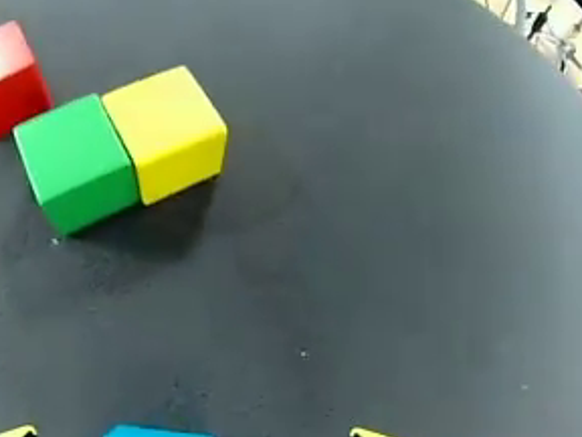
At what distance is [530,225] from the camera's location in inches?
7.48

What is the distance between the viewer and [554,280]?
7.22 inches

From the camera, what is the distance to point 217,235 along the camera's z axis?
0.146 meters

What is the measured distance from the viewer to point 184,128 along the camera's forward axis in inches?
4.95

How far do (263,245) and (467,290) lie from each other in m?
0.088

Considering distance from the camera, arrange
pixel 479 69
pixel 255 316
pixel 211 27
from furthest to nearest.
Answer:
1. pixel 479 69
2. pixel 211 27
3. pixel 255 316

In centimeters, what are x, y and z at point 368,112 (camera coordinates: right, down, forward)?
(3.6, -4.7, 18.5)

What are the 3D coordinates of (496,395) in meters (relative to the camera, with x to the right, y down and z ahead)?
(0.090, 0.068, 0.153)

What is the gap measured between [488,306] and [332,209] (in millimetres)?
79

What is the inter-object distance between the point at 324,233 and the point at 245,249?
3.0 centimetres

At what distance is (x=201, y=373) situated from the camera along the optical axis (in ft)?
0.418

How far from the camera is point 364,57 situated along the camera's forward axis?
199 millimetres

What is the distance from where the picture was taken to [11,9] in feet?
0.545

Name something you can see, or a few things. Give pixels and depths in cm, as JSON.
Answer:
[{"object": "green cube", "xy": [75, 162], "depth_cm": 11.3}, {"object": "yellow cube", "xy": [166, 130], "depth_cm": 12.4}]

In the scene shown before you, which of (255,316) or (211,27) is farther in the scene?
(211,27)

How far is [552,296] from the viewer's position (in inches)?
7.07

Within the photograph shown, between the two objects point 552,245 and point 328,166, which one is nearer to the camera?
point 328,166

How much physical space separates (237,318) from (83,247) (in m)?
0.058
